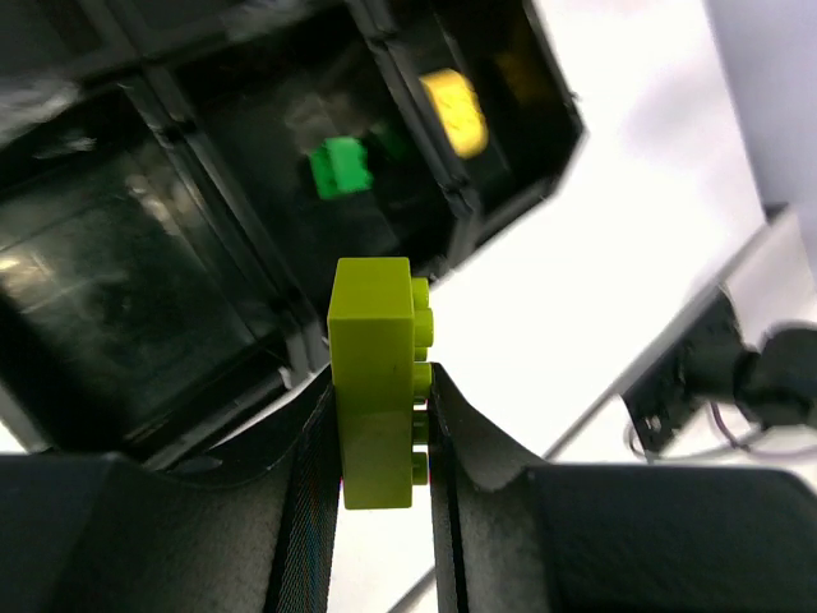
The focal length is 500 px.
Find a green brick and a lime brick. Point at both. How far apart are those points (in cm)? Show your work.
Green brick: pixel (338, 167), depth: about 30.3 cm
Lime brick: pixel (372, 321), depth: about 10.7 cm
Difference in the image plane: about 9.5 cm
Depth difference = 30.3 - 10.7 = 19.6 cm
Straight-line distance = sqrt(difference in the image plane^2 + depth difference^2) = sqrt(9.5^2 + 19.6^2) = 21.8 cm
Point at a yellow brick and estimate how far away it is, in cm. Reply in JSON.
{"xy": [456, 111], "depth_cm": 35.0}
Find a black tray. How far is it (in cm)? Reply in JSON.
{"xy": [224, 192], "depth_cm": 22.5}
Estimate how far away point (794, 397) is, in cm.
40.8
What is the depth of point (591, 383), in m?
0.46
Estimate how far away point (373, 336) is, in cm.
10.9
